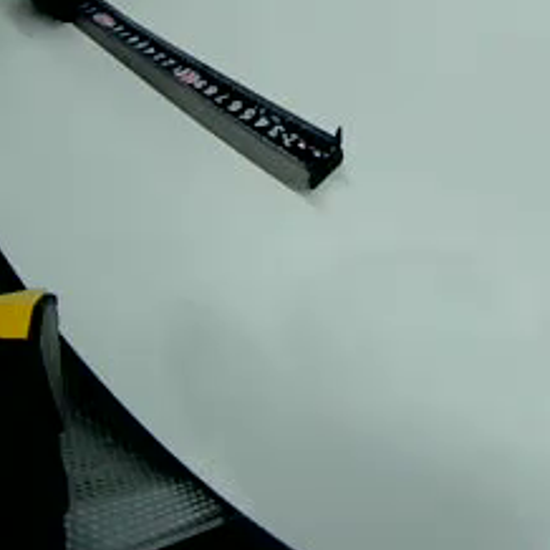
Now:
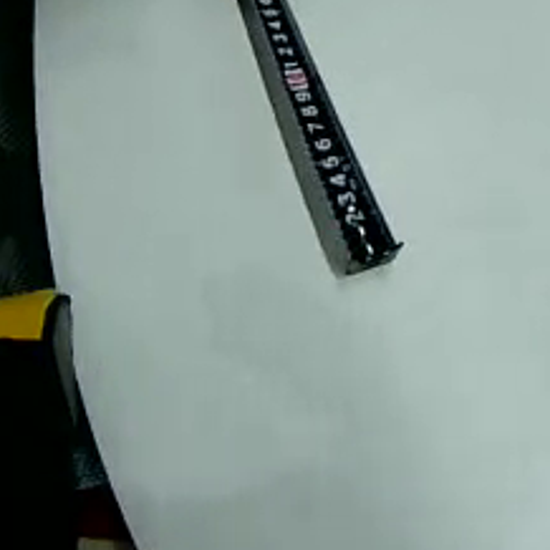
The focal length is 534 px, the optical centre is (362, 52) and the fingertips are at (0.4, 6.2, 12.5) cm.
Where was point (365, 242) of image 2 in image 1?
[310, 151]
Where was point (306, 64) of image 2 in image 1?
[190, 62]
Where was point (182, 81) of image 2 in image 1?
[94, 126]
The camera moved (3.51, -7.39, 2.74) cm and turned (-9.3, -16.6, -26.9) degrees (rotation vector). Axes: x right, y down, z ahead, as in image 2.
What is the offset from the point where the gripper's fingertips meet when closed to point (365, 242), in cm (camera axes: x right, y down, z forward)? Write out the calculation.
Match in image 1: (310, 151)
Lens distortion: small
With the camera's turn undone = (310, 151) rotated by (9.3, 16.6, 26.9) degrees = (441, 68)
Parallax in y = 68 - 242 = -174 px
Pixels from centre = 68 - 52 = 16 px
Depth = (focal length · move down - pixels from centre · move ahead) / parallax = (534 · (-7.39) - 16 · 2.74) / (-174) = (-3946.26 - 43.84) / (-174) = -3990.1 / (-174) = 22.9 cm
Right of the camera ≈ 0.1 cm
Down from the camera ≈ 8.5 cm
From the fingertips = (right, down, depth) - fingertips = (0.1, 8.5, 22.9) - (0.4, 6.2, 12.5) = (-0.3, 2.3, 10.4) cm
Between the fingers? no
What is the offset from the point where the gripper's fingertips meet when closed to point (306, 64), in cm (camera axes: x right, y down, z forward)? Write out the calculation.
Match in image 1: (190, 62)
Lens distortion: small
With the camera's turn undone = (190, 62) rotated by (9.3, 16.6, 26.9) degrees = (377, -63)
Parallax in y = -63 - 64 = -127 px
Pixels from centre = -63 - 52 = -115 px
Depth = (focal length · move down - pixels from centre · move ahead) / parallax = (534 · (-7.39) - (-115) · 2.74) / (-127) = (-3946.26 - (-315.1)) / (-127) = -3631.16 / (-127) = 28.6 cm
Right of the camera = (x - centre x) · depth / focal length = (306 - 362) · 28.6 / 534 = -3.0 cm
Down from the camera = (y - centre y) · depth / focal length = (64 - 52) · 28.6 / 534 = 0.6 cm
From the fingertips = (right, down, depth) - fingertips = (-3.0, 0.6, 28.6) - (0.4, 6.2, 12.5) = (-3.4, -5.6, 16.1) cm
Between the fingers? no
